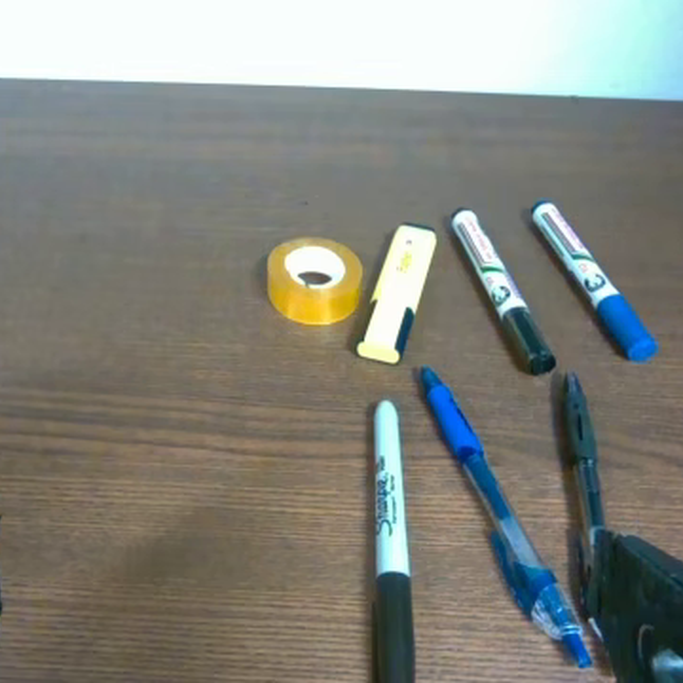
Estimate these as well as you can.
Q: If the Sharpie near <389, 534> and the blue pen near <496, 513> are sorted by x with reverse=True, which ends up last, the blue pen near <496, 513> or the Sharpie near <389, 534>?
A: The Sharpie.
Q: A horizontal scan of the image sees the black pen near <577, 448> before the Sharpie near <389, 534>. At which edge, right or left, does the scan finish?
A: Left.
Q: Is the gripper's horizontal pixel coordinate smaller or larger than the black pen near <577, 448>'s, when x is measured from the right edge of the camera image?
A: Larger.
